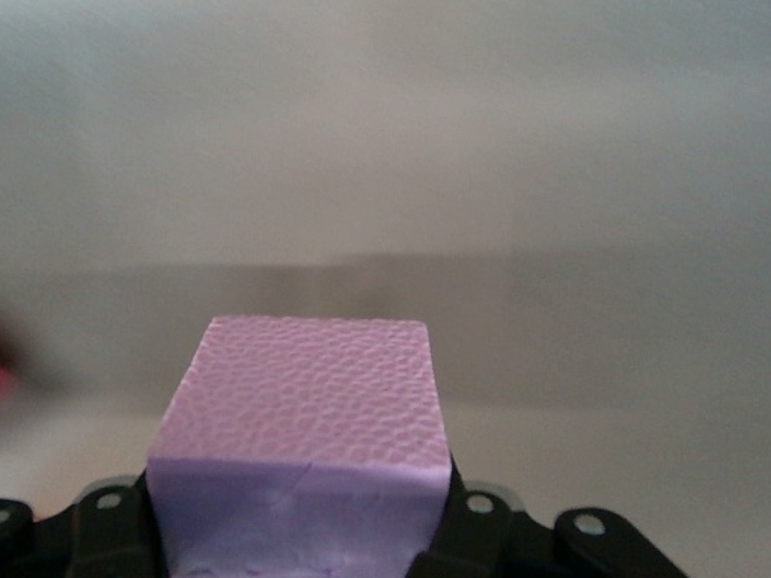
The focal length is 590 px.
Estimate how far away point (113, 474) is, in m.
0.266
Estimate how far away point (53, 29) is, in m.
0.188
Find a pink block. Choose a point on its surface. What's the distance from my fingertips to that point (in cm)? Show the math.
Where the fingertips would meet: at (309, 466), depth: about 16.4 cm
Pink block: at (300, 465), depth: about 11.3 cm
Forward = object depth - fingertip depth = 11.3 - 16.4 = -5.1 cm
Right of the fingertips: about 0.1 cm
Down from the fingertips: about -1.9 cm
Distance = sqrt(forward^2 + right^2 + down^2) = sqrt((-5.1)^2 + 0.1^2 + (-1.9)^2) = 5.4 cm
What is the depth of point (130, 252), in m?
0.219
